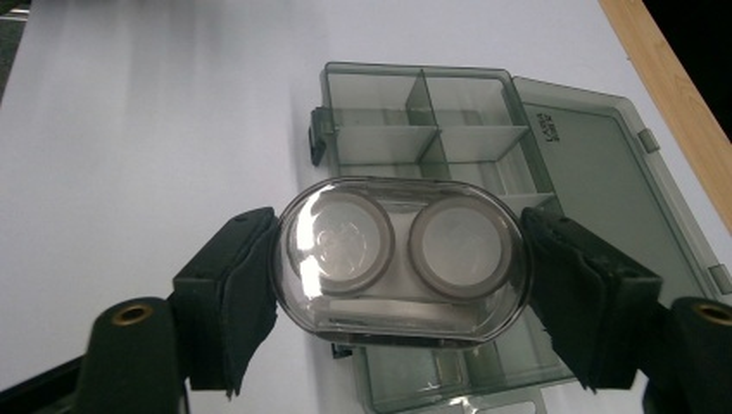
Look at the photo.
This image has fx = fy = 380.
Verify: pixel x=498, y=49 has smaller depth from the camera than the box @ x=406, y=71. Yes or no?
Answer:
no
